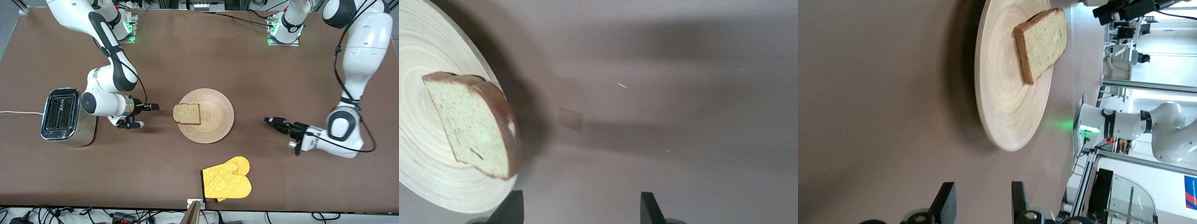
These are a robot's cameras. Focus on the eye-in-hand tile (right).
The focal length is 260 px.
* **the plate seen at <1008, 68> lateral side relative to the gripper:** Right
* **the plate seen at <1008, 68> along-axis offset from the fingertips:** 0.279 m
